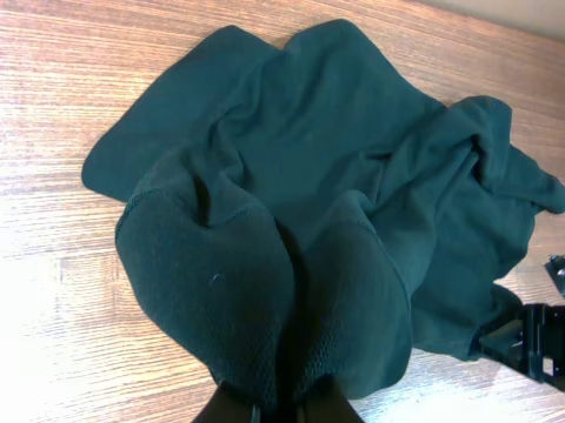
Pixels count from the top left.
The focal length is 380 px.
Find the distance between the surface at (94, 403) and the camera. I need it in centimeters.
26 centimeters
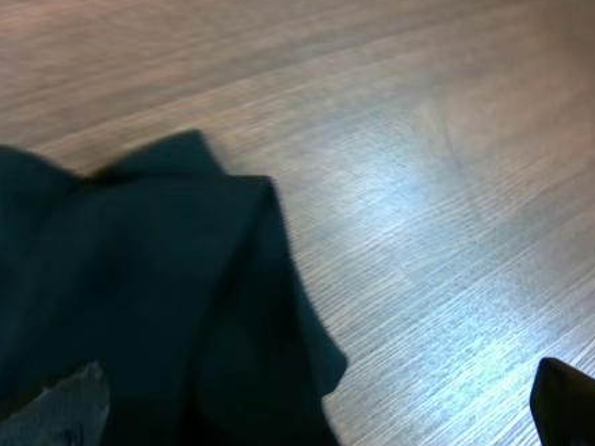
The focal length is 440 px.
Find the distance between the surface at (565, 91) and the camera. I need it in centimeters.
34 centimeters
